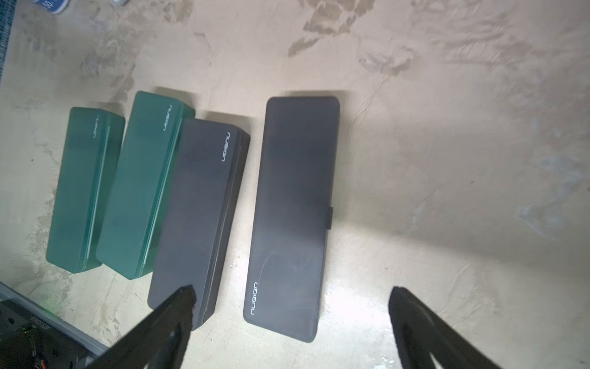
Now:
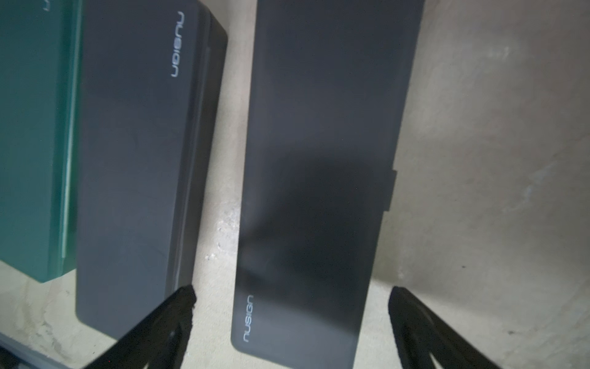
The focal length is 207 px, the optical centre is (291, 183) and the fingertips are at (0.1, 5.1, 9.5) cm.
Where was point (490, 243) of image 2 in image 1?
[399, 252]
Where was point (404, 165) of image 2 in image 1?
[345, 205]
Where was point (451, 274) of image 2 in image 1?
[379, 273]
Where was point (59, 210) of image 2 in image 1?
[149, 233]
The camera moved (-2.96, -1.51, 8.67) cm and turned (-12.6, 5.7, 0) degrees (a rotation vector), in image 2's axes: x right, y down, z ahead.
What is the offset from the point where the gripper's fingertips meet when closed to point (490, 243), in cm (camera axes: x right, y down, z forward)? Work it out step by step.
Match in image 1: (399, 252)
Lens distortion: small
Corrected for the turn = (399, 252) rotated by (12.6, -5.7, 0) degrees = (370, 202)
Shift in x = 370 - 490 = -120 px
Pixels from centre = 370 - 291 = 79 px
Depth = (focal length * move right - pixels from centre * move ahead) / shift = (207 * (-2.96) - 79 * 8.67) / (-120) = (-612.72 - 684.93) / (-120) = -1297.65 / (-120) = 10.8 cm
Right of the camera ~ 10.4 cm
Down from the camera ~ 2.9 cm
Offset = (right, down, depth) - fingertips = (10.4, 2.9, 10.8) - (0.1, 5.1, 9.5) = (10.3, -2.2, 1.3) cm
Between the fingers? no
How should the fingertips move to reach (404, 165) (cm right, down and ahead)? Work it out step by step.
Match in image 1: (345, 205)
Lens distortion: small
Corrected for the turn = (345, 205) rotated by (12.6, -5.7, 0) degrees = (323, 159)
Shift in x = 323 - 404 = -81 px
Pixels from centre = 323 - 291 = 32 px
Depth = (focal length * move right - pixels from centre * move ahead) / shift = (207 * (-2.96) - 32 * 8.67) / (-81) = (-612.72 - 277.44) / (-81) = -890.16 / (-81) = 11.0 cm
Right of the camera = (x - centre x) * depth / focal length = (404 - 291) * 11.0 / 207 = 6.0 cm
Down from the camera = (y - centre y) * depth / focal length = (165 - 183) * 11.0 / 207 = -1.0 cm
Offset = (right, down, depth) - fingertips = (6.0, -1.0, 11.0) - (0.1, 5.1, 9.5) = (5.9, -6.1, 1.5) cm
Between the fingers? no
